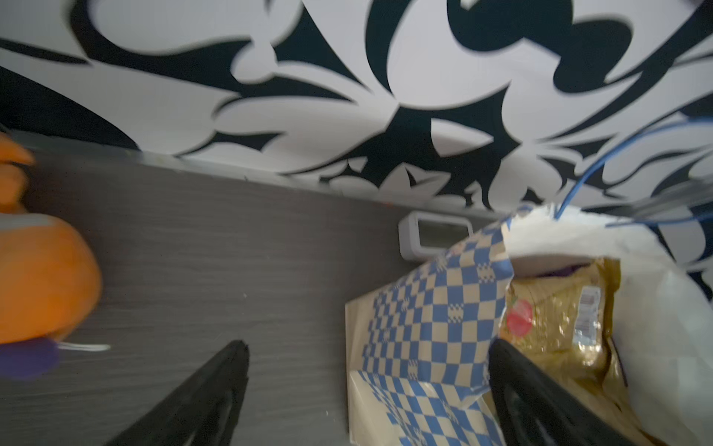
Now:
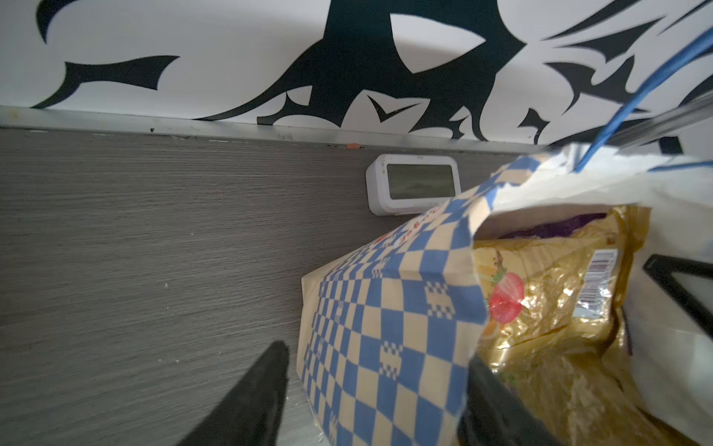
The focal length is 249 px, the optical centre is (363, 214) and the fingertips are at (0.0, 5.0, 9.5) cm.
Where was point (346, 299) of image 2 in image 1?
[412, 293]
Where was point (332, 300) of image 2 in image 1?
[395, 302]
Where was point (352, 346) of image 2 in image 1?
[425, 314]
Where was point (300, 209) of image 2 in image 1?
[346, 248]
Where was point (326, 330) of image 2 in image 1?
[392, 321]
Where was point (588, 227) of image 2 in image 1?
[577, 271]
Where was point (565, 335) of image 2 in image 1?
[568, 359]
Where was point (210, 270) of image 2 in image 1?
[277, 287]
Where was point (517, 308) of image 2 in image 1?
[528, 325]
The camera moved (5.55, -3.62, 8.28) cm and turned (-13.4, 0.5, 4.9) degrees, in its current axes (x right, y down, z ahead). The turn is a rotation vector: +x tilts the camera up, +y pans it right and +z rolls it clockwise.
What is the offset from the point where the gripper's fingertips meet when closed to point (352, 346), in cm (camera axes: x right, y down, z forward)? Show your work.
Match in image 1: (425, 314)
Lens distortion: small
Without the rotation = (425, 314) rotated by (13.4, -0.5, -4.9) degrees = (424, 246)
Shift in y = 246 - 346 = -100 px
Pixels from centre = 246 - 214 = 32 px
Depth = (focal length * move down - pixels from centre * move ahead) / shift = (249 * (-3.62) - 32 * 8.28) / (-100) = (-901.38 - 264.96) / (-100) = -1166.34 / (-100) = 11.7 cm
Right of the camera ~ -0.5 cm
Down from the camera ~ 5.8 cm
From the fingertips = (right, down, depth) - fingertips = (-0.5, 5.8, 11.7) - (0.0, 5.0, 9.5) = (-0.5, 0.8, 2.2) cm
Between the fingers? no
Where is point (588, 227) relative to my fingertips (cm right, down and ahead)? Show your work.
Match in image 1: (577, 271)
Lens distortion: small, but non-square pixels can throw off triangulation
Depth by eye ~ 17.8 cm
Right of the camera = (x - centre x) * depth / focal length = (588 - 363) * 17.8 / 249 = 16.1 cm
Down from the camera = (y - centre y) * depth / focal length = (227 - 214) * 17.8 / 249 = 0.9 cm
From the fingertips = (right, down, depth) - fingertips = (16.1, 0.9, 17.8) - (0.0, 5.0, 9.5) = (16.1, -4.1, 8.3) cm
Between the fingers? no
